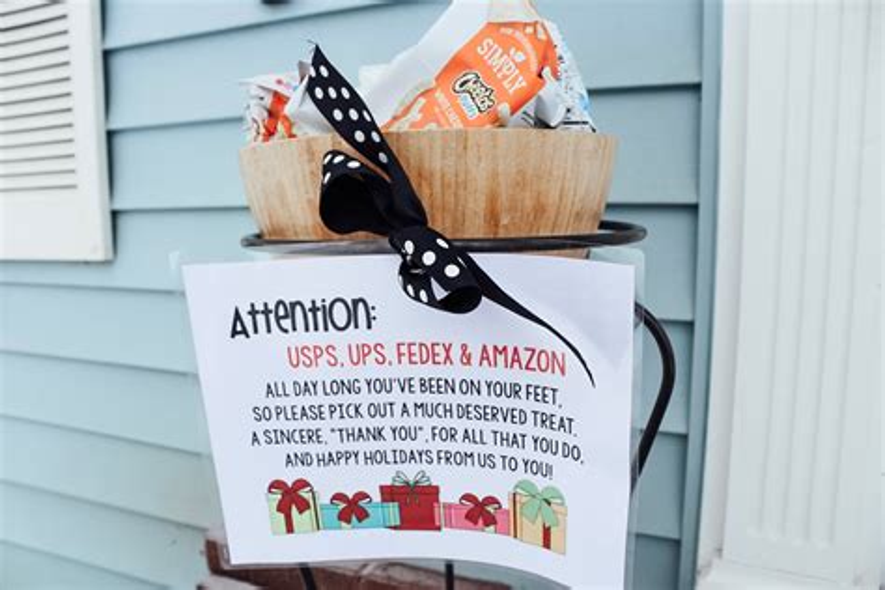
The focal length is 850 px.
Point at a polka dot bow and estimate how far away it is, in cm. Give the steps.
Pixel: (394, 208)
Edges: (305, 88), (592, 379)
Apparent size = √((592 − 305)² + (379 − 88)²) = 409 px
True size ≈ 26.1 cm
Distance from the camera = focal length × true size ÷ apparent size = 850 × 26.1 ÷ 409 = 54.2 cm
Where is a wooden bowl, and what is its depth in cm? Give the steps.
Pixel: (449, 182)
Edges: (243, 182), (609, 178)
Apparent size = √((609 − 243)² + (182 − 178)²) = 366 px
True size ≈ 24.0 cm
Distance from the camera = focal length × true size ÷ apparent size = 850 × 24.0 ÷ 366 = 55.7 cm
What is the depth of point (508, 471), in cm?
58.0
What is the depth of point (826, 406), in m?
0.806
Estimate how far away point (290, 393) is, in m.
0.600
